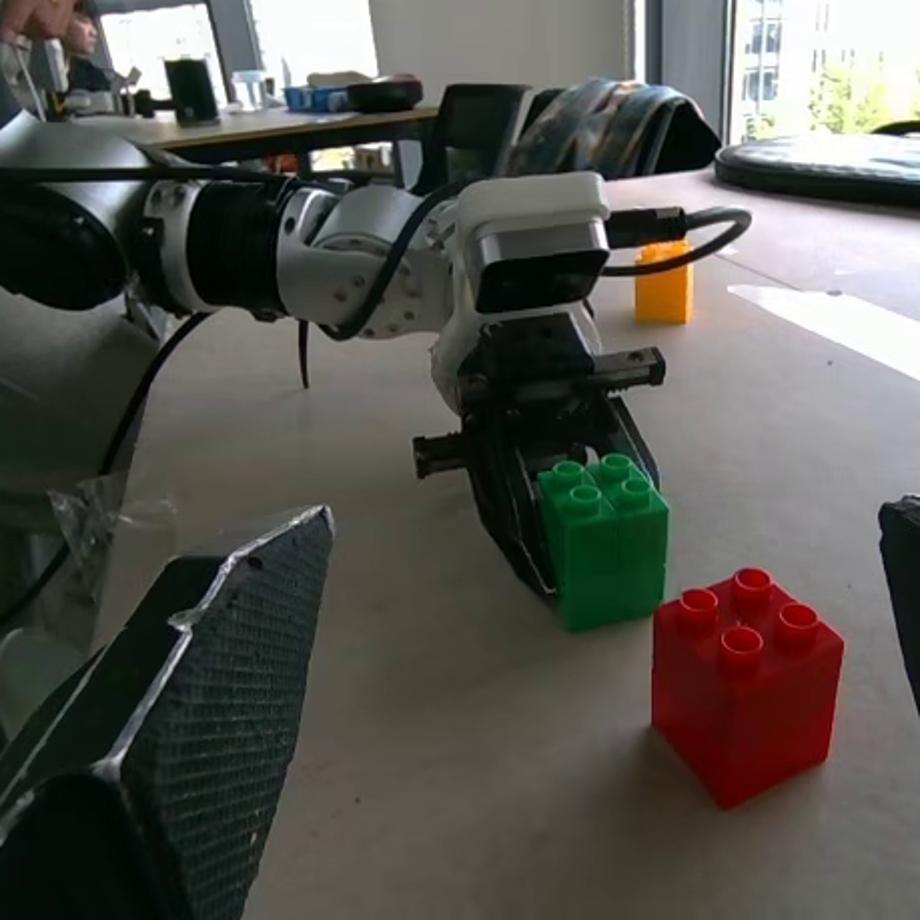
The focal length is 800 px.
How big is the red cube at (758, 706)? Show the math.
Real span ≈ 4.7 cm
Edge pixels: (700, 589), (794, 777)
Span in the image = √((794 − 700)² + (777 − 589)²) = 210 px
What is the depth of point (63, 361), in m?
0.588
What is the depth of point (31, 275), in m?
0.334
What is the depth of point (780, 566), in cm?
24.7
